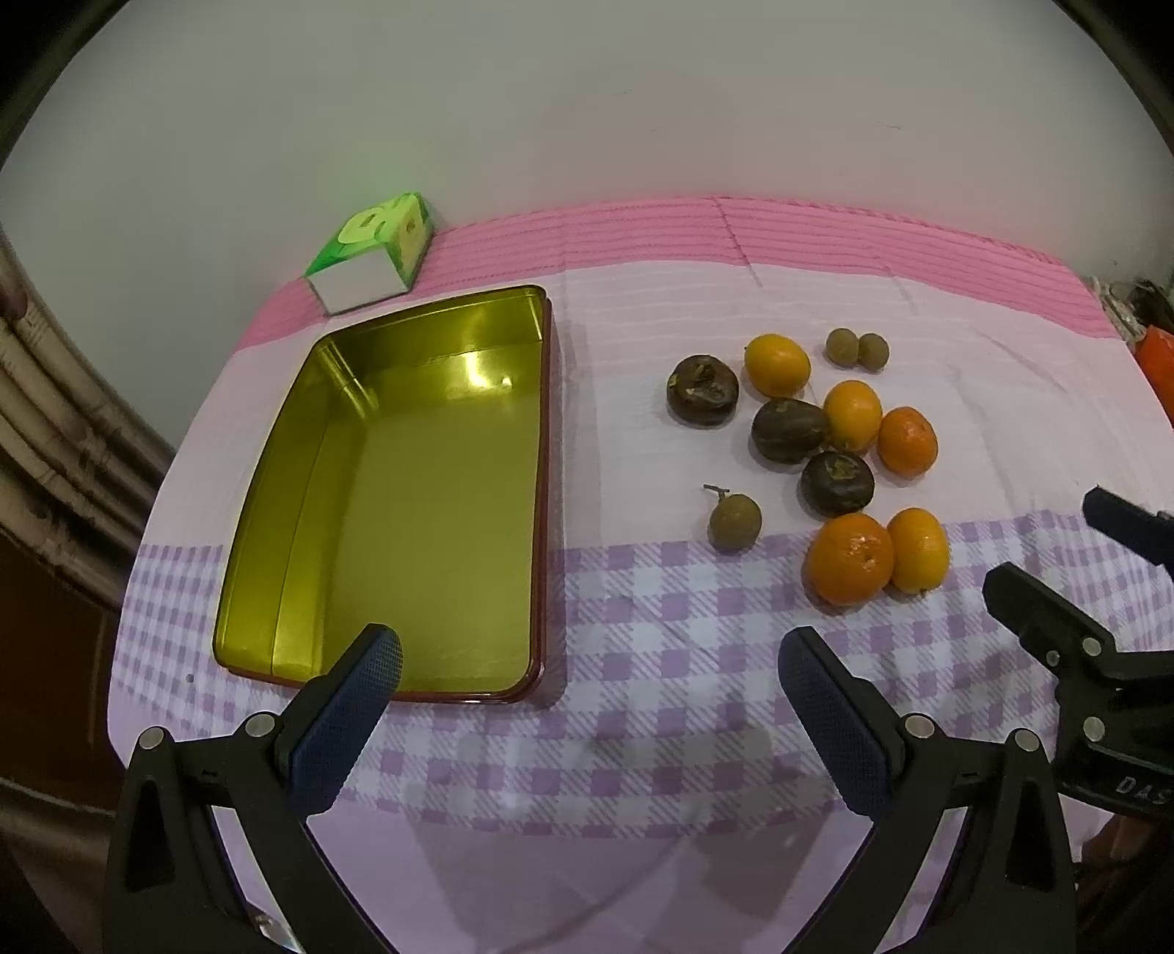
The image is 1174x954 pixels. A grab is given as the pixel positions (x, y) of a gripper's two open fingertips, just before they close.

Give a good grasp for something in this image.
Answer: [[698, 352], [710, 450]]

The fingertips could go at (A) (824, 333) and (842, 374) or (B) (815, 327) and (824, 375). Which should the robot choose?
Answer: A

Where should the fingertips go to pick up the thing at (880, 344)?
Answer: [[803, 350], [901, 359]]

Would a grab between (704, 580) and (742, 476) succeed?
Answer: Yes

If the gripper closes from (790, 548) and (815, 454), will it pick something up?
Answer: No

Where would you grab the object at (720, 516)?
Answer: [[690, 513], [777, 545]]

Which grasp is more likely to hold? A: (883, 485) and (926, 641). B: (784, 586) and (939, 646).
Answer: A

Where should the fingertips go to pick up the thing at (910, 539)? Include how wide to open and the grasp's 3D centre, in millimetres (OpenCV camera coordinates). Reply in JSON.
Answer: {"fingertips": [[793, 539], [945, 585]], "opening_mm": 89, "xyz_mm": [137, 32, 183]}

